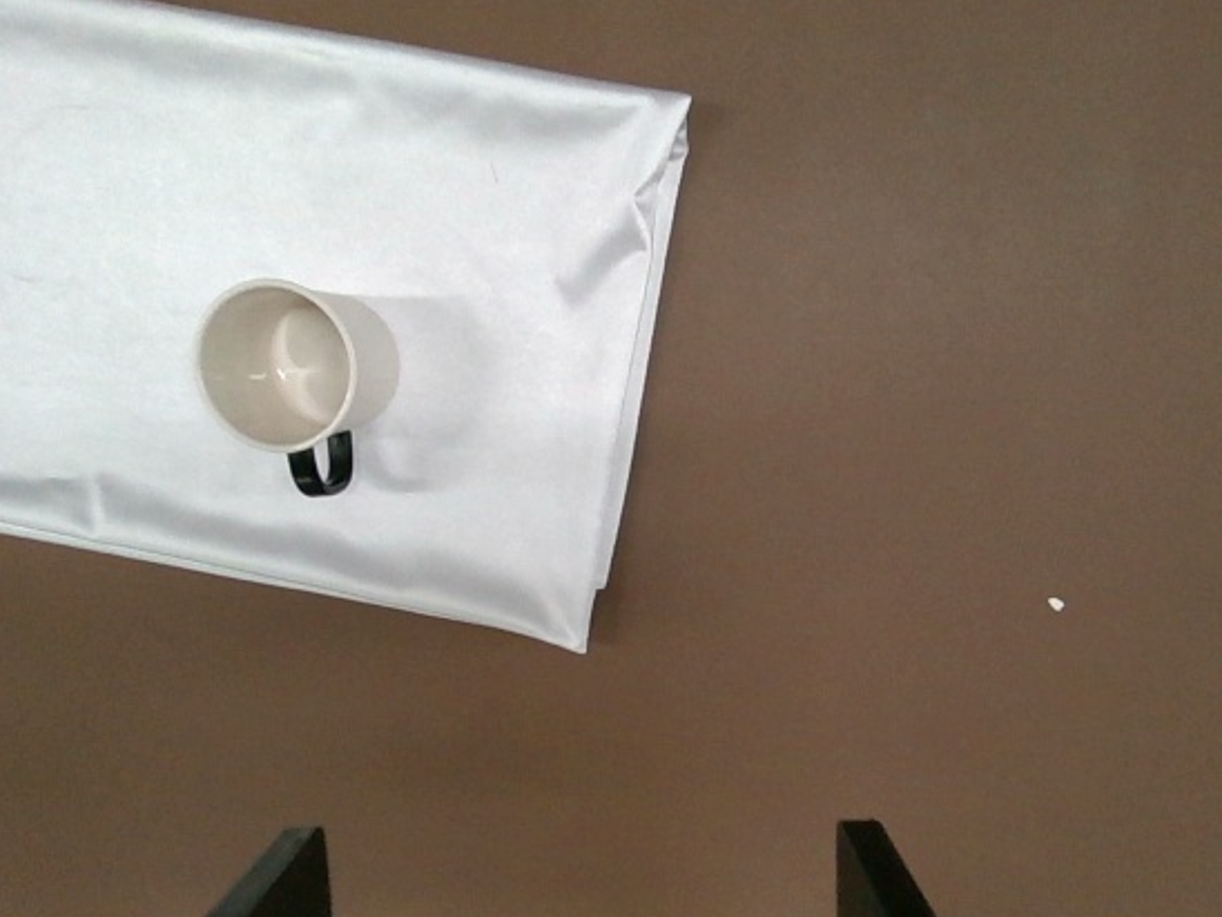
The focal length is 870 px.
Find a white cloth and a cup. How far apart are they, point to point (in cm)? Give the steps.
White cloth: pixel (134, 155), depth ≈ 54.0 cm
Cup: pixel (297, 362), depth ≈ 55.9 cm
Difference across the image ≈ 16.0 cm
Depth difference = 55.9 - 54.0 = 1.9 cm
Straight-line distance = sqrt(difference across the image^2 + depth difference^2) = sqrt(16.0^2 + 1.9^2) = 16.1 cm
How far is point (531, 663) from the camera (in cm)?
58.9
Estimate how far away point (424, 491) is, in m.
0.568
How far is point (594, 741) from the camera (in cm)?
59.7
